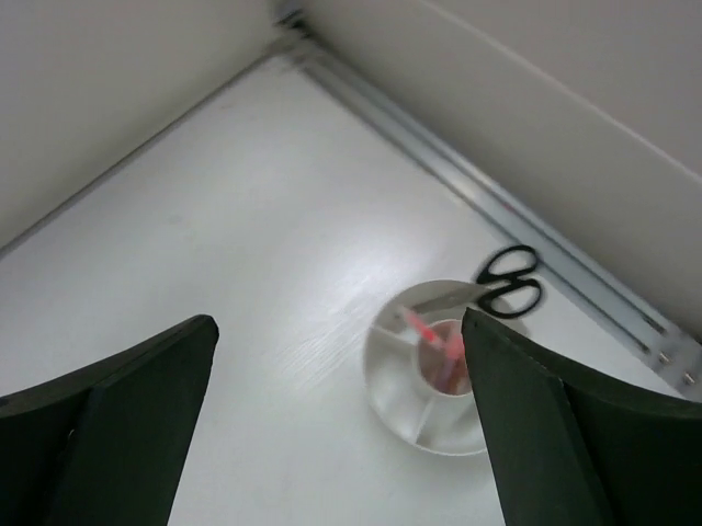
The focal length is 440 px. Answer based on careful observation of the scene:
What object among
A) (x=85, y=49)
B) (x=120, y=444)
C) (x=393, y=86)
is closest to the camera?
(x=120, y=444)

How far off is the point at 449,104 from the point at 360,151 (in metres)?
0.123

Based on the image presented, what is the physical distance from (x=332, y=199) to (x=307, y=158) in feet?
0.234

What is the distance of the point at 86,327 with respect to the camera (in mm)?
501

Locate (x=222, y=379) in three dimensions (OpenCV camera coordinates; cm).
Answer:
(-14.2, 12.3, 46.8)

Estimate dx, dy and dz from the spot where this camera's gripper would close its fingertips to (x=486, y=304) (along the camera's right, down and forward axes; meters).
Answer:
(0.126, 0.015, 0.245)

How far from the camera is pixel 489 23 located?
40.5 centimetres

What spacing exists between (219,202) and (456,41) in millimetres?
332

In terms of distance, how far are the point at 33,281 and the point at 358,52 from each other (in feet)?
1.694

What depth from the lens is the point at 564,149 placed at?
0.442 metres

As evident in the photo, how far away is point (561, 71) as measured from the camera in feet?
1.261

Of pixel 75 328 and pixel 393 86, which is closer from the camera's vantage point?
pixel 75 328

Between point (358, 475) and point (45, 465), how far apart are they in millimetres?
400

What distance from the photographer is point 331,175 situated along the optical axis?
54.8 centimetres

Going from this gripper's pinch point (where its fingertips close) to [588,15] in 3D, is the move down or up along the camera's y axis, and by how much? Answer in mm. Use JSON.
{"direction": "up", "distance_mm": 214}

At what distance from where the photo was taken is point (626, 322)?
0.476 metres

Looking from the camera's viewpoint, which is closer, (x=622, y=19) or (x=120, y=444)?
(x=120, y=444)

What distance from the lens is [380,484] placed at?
0.420 metres

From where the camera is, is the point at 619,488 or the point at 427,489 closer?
the point at 619,488

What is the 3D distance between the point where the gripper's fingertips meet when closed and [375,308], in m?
0.336

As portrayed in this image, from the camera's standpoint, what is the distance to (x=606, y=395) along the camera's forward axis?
76mm

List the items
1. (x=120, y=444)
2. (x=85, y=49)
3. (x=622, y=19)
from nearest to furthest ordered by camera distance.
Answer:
1. (x=120, y=444)
2. (x=622, y=19)
3. (x=85, y=49)

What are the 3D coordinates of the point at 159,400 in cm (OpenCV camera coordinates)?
(-4.8, 3.4, 10.7)

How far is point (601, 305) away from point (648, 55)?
26.8 centimetres

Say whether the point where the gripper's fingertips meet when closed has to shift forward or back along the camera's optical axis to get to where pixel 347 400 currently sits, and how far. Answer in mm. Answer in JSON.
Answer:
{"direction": "forward", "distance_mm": 301}

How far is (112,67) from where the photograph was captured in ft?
1.631

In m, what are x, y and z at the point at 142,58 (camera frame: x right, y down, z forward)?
(-0.253, -0.249, 0.514)
